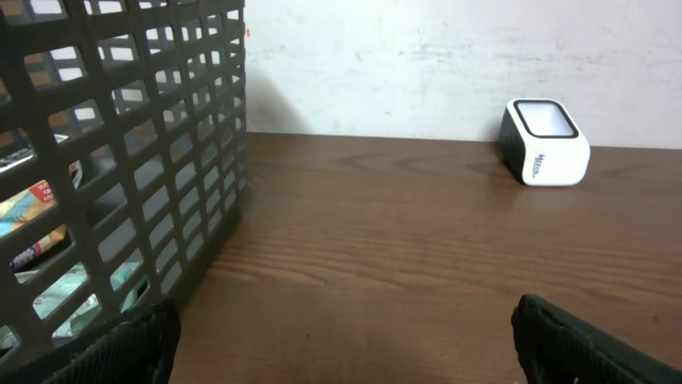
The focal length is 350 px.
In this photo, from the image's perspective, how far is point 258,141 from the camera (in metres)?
0.596

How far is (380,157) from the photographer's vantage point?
0.547 meters

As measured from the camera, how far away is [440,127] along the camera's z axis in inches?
23.78

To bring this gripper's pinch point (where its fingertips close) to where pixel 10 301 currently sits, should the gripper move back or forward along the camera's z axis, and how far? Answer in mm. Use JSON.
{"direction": "forward", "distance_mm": 38}

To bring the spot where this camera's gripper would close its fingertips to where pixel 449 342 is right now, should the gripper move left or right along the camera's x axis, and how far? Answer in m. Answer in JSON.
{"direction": "right", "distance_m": 0.085}

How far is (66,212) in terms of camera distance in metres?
0.154

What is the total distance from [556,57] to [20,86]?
2.063 feet

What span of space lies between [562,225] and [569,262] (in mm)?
68

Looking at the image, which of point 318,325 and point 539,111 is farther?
point 539,111

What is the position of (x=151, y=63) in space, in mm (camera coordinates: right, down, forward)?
(-110, -74, 197)

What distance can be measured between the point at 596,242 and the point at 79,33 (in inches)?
18.53

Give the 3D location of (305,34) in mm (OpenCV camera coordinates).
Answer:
(-60, -248, 541)

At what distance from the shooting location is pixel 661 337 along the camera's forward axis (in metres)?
0.278

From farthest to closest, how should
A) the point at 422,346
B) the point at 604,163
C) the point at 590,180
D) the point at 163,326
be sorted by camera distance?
the point at 604,163 > the point at 590,180 > the point at 422,346 > the point at 163,326

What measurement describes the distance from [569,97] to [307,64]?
17.05 inches

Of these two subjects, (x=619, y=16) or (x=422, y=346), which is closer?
(x=422, y=346)

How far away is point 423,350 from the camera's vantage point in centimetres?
26.7

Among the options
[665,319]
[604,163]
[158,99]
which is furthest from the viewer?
[604,163]

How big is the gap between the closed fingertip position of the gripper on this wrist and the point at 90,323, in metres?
0.165

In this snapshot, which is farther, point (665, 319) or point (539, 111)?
point (539, 111)

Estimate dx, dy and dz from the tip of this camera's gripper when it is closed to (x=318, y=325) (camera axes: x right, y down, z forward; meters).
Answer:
(-0.020, 0.076, 0.191)

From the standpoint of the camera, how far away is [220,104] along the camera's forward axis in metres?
0.301

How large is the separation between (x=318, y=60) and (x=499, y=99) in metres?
0.306

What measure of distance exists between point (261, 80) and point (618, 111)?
598 mm

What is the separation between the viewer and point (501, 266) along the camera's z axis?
34.5 cm

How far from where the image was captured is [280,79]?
0.580 metres

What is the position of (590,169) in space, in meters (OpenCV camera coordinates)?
(0.378, -0.036, 0.524)
